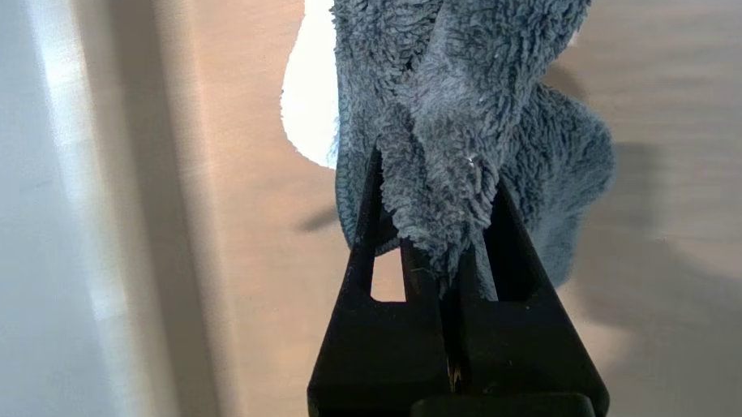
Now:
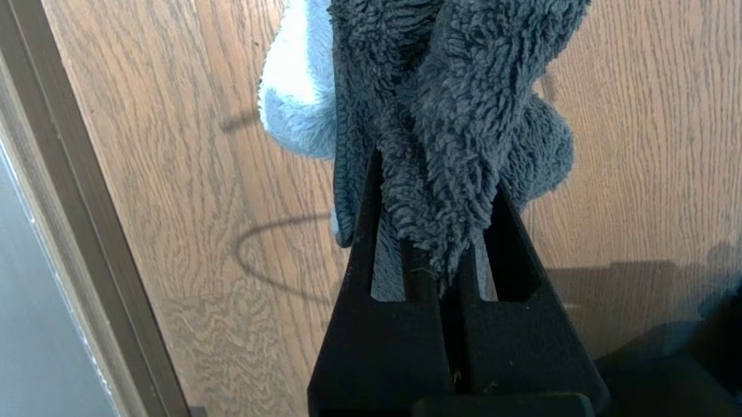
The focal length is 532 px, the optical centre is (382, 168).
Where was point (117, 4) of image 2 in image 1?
[271, 258]
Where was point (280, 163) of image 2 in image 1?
out of view
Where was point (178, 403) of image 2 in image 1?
out of view
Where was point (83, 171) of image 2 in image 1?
[200, 414]
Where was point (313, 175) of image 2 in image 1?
out of view
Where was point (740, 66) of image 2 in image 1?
out of view
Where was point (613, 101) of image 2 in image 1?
out of view
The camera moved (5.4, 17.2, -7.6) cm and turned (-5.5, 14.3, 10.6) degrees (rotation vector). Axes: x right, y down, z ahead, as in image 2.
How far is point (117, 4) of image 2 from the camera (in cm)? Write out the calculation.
Same point in image 1: (271, 258)
Lens distortion: small
Without the rotation = (271, 258) rotated by (5.5, -14.3, -10.6) degrees = (141, 245)
Shift in y = 245 - 4 = 241 px
Pixels from centre = 245 - 168 = 77 px
Depth = (focal length · move down - pixels from centre · move ahead) / shift = (532 · 17.2 - 77 · (-7.6)) / 241 = (9150.4 - (-585.2)) / 241 = 9735.6 / 241 = 40.4 cm
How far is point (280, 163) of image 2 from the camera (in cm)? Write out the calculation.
Same point in image 1: out of view, so can't triangulate
Depth by eye ≈ 45.6 cm
